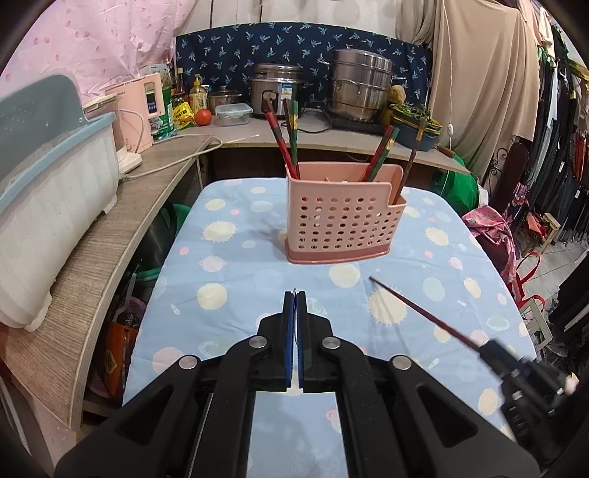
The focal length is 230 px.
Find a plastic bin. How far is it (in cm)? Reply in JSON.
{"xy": [336, 221], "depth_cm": 31.5}
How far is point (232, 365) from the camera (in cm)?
6.4
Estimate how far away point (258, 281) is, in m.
0.332
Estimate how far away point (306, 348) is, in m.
0.078
